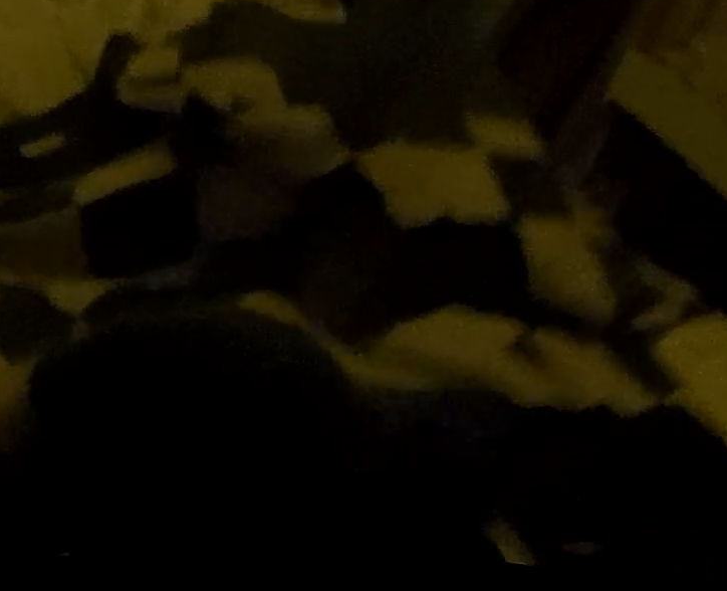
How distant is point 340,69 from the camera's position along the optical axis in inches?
16.68

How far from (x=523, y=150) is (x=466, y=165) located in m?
0.049

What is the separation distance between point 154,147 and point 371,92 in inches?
5.10

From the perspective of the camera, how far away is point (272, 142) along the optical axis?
34.1 centimetres

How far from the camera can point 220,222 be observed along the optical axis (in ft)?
1.131

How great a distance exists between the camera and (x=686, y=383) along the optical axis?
32.1 centimetres

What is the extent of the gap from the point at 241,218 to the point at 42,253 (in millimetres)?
94

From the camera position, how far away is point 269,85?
1.253ft

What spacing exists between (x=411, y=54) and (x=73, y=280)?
0.265m

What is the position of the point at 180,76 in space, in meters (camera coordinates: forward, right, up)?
(0.367, -0.093, 0.113)

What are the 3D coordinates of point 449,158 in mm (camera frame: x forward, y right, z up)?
(366, 43, 68)

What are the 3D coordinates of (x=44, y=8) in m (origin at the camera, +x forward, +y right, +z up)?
(0.521, -0.248, 0.229)

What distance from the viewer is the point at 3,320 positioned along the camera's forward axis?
8.93 inches

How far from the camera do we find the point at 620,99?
124.2 centimetres

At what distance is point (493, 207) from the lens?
1.154 ft

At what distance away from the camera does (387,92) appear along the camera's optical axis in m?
0.415

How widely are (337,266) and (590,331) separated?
0.122m

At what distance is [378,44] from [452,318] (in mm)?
222
